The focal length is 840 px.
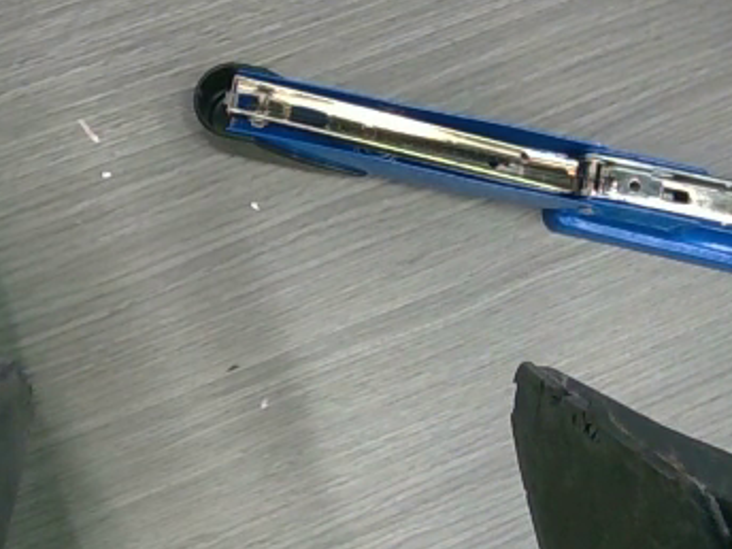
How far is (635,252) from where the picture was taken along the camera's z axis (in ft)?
1.093

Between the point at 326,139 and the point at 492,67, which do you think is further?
the point at 492,67

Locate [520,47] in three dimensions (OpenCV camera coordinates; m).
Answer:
(0.060, -0.089, 0.334)

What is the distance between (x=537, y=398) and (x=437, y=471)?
0.178 metres

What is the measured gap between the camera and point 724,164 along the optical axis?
34.4cm

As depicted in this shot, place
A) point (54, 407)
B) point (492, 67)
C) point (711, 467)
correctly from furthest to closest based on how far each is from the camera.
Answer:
1. point (492, 67)
2. point (54, 407)
3. point (711, 467)

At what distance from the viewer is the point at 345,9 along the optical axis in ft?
1.060

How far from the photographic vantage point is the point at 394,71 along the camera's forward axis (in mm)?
324

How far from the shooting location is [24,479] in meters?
0.282

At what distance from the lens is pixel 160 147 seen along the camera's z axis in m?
0.304

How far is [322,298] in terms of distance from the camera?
12.16 inches

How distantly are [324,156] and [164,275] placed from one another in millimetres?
72

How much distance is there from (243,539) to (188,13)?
0.641ft

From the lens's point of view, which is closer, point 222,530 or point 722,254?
point 222,530

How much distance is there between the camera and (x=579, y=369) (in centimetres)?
32.4

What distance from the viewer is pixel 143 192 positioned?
11.85 inches

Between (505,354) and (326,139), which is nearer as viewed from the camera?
(326,139)

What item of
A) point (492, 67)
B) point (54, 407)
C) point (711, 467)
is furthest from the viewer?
point (492, 67)

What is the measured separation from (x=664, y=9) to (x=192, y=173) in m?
0.201

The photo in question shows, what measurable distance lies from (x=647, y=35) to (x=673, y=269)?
0.094m

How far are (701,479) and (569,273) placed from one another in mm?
239

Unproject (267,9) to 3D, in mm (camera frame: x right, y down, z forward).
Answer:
(-38, -101, 317)

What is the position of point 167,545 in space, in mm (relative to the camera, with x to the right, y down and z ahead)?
(-70, 96, 289)
